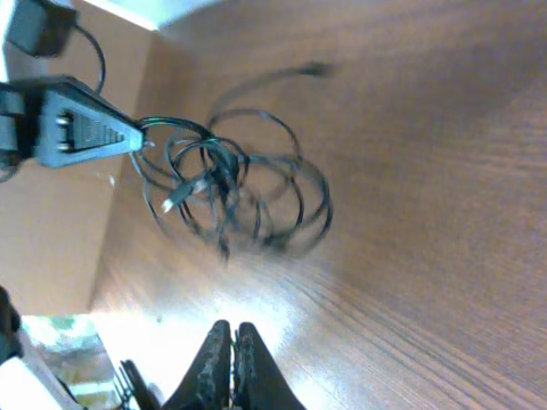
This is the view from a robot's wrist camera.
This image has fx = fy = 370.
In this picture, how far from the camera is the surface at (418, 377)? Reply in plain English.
The picture puts the surface at (418, 377) at a depth of 0.309 m.

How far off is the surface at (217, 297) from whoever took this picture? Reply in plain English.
From the look of it, the surface at (217, 297) is 0.540 m from the camera.

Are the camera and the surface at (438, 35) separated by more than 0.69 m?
nope

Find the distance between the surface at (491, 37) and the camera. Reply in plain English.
The depth at the surface at (491, 37) is 0.313 m.

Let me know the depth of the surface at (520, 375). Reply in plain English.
The depth of the surface at (520, 375) is 0.261 m.

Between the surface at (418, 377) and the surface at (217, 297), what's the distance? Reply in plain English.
Going straight from the surface at (418, 377) to the surface at (217, 297) covers 0.306 m.

